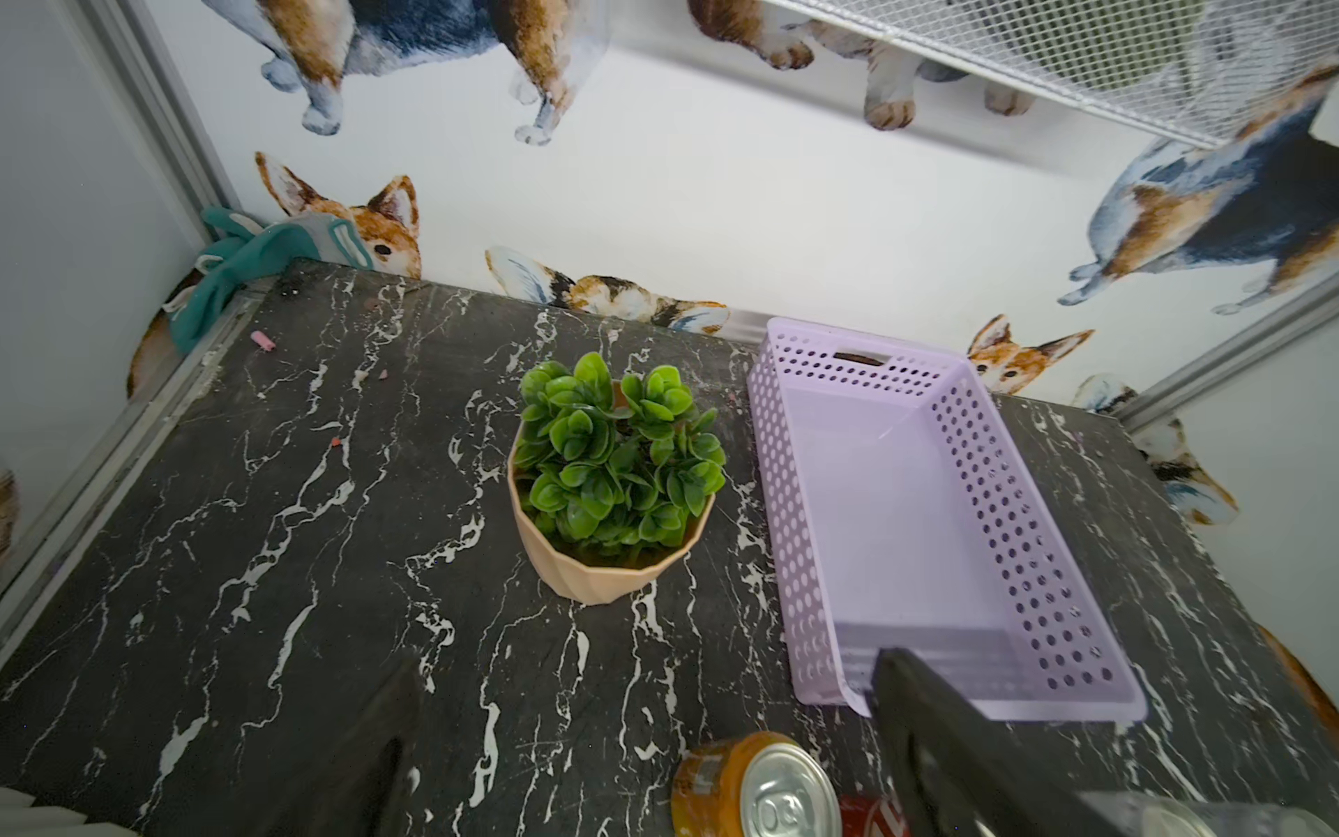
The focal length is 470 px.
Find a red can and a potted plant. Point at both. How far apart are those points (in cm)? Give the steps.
Red can: at (867, 809), depth ≈ 6.6 cm
Potted plant: at (616, 478), depth ≈ 27.3 cm
Offset across the image ≈ 5.4 cm
Depth offset = 27.3 - 6.6 = 20.7 cm
Straight-line distance = sqrt(offset across the image^2 + depth offset^2) = sqrt(5.4^2 + 20.7^2) = 21.4 cm
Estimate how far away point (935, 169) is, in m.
0.445
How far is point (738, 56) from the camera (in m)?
0.381
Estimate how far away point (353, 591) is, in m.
0.342
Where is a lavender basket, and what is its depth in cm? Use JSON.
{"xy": [923, 556], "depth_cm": 47.1}
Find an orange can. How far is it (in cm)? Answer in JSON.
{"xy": [750, 786], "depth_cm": 23.6}
